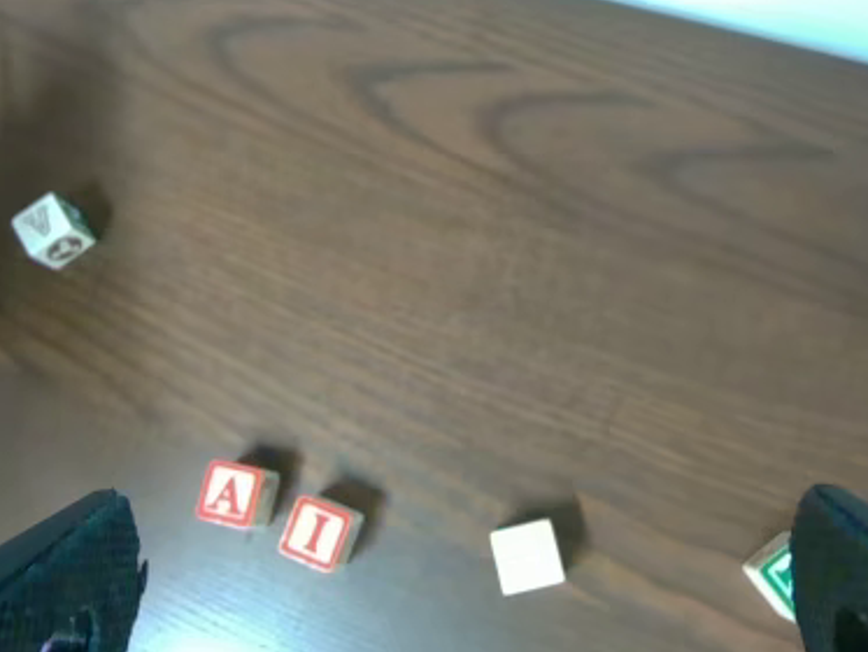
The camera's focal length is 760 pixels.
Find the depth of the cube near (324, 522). 0.385 metres
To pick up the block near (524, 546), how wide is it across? 0.031 metres
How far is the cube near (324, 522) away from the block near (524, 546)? 0.102 metres
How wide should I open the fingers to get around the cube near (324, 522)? 0.036 metres
